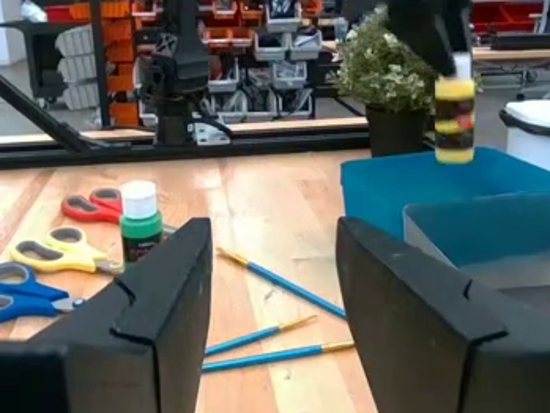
Operator: Which side edge, right or left, would the bottle @ (142, 224) leave the frame through if it took the shortest horizontal path out?
(1) right
(2) left
Robot: (2) left
Operator: To get the bottle @ (142, 224) out of the picture by the longest sideways route, do I slide it left or right?
(1) left
(2) right
Robot: (2) right
